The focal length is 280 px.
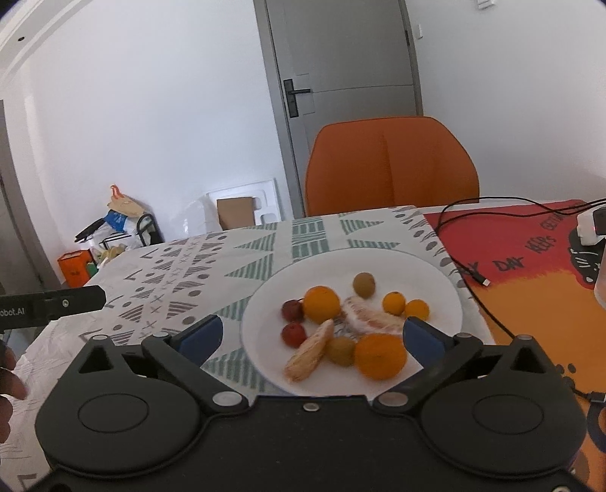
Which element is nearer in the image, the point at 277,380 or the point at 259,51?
the point at 277,380

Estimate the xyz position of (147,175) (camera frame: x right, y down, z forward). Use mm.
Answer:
(-1118, -515, 1648)

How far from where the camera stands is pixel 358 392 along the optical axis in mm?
200

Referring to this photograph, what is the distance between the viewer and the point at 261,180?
168.4 cm

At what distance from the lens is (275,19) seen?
3.953ft

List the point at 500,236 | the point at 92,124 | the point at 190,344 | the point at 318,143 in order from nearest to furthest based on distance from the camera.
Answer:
1. the point at 190,344
2. the point at 500,236
3. the point at 318,143
4. the point at 92,124

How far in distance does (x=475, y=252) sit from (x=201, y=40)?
5.842 feet

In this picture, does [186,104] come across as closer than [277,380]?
No

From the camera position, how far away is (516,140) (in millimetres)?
699

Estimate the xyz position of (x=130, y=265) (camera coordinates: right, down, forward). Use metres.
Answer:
(-0.375, 0.032, 0.499)

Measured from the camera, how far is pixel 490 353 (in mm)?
73

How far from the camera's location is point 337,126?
0.716 metres

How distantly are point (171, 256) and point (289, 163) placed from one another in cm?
126.1

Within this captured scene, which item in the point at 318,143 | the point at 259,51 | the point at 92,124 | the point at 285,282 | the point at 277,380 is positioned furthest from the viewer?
the point at 92,124

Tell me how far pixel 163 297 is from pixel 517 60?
1076mm

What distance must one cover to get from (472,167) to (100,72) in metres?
2.244

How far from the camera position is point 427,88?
4.246 ft

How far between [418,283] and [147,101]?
1.903m

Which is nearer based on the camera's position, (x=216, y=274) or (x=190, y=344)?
(x=190, y=344)

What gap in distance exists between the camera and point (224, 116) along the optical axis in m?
1.495

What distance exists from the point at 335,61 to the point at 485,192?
1073mm

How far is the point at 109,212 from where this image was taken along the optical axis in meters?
1.592

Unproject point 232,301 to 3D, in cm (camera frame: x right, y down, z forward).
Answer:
(-9.9, 6.4, 34.1)
